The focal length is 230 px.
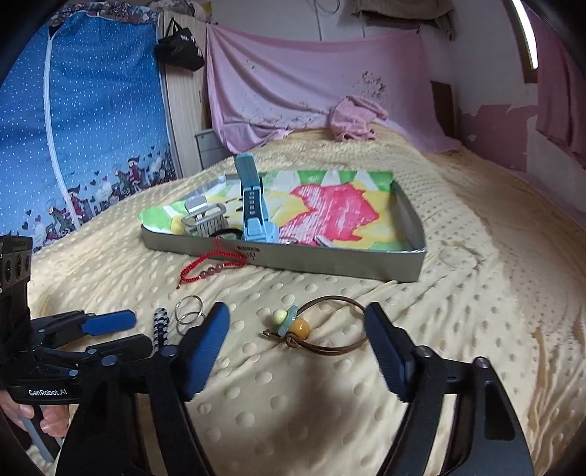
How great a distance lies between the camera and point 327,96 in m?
1.31

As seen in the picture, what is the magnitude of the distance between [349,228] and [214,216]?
6.77 inches

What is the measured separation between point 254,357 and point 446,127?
1.85m

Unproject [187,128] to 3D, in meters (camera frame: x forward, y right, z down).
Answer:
(1.269, -0.739, -0.815)

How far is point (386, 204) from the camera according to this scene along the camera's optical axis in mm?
333

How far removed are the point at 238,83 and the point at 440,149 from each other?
4.781ft

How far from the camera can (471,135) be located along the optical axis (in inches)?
41.88

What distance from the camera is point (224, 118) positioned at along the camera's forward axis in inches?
51.53

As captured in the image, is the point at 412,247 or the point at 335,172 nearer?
the point at 412,247

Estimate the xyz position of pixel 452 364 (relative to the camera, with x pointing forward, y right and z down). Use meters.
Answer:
(0.061, 0.060, 0.044)

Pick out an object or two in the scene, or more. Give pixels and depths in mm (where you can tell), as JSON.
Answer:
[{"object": "beaded bracelet", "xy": [322, 326]}, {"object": "beaded cord", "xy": [215, 265]}, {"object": "upright watch strap", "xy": [252, 205], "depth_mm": 229}, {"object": "bed", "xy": [477, 292], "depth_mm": 154}, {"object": "tray", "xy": [410, 252]}, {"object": "metal clip", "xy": [204, 219], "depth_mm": 264}]

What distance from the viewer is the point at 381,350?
82 mm

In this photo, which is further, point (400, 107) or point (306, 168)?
point (400, 107)

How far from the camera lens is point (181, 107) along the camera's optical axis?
1.16 meters

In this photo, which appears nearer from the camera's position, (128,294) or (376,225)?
(128,294)

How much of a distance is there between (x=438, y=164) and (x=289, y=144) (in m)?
0.71

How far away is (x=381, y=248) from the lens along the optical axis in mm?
237

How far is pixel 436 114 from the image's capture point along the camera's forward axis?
1.20 metres
